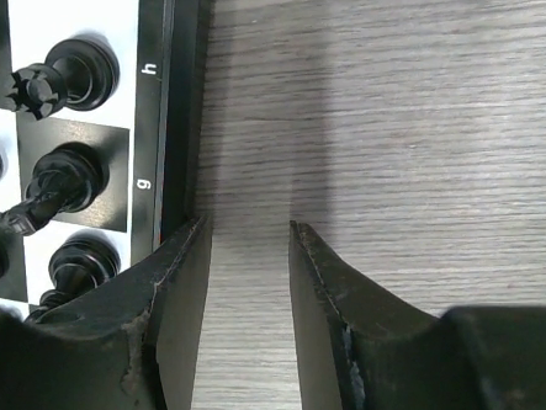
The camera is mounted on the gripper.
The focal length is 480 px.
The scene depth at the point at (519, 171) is 139 mm.
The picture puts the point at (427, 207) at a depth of 146 mm.
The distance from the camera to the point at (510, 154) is 137 mm.
